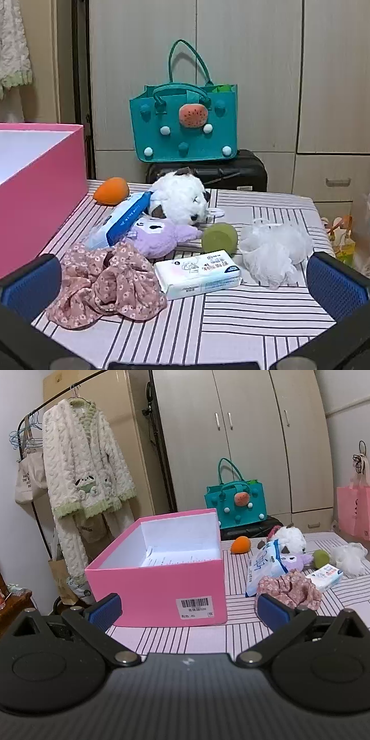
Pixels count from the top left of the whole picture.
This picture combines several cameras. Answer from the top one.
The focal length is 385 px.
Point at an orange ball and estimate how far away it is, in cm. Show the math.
Pixel: (110, 190)
Opposite edges: (97, 204), (126, 181)
Apparent size = √((126 − 97)² + (204 − 181)²) = 37 px
Physical size ≈ 5.4 cm
Distance = focal length × physical size / apparent size = 385 × 5.4 / 37 = 56.2 cm
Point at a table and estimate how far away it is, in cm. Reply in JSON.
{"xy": [239, 323], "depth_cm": 32.5}
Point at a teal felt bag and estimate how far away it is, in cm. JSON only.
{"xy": [182, 123], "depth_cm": 106.3}
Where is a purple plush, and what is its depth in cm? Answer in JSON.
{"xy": [159, 233], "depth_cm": 41.6}
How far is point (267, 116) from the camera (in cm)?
126.6
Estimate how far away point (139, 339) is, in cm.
30.4
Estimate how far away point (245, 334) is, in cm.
31.1
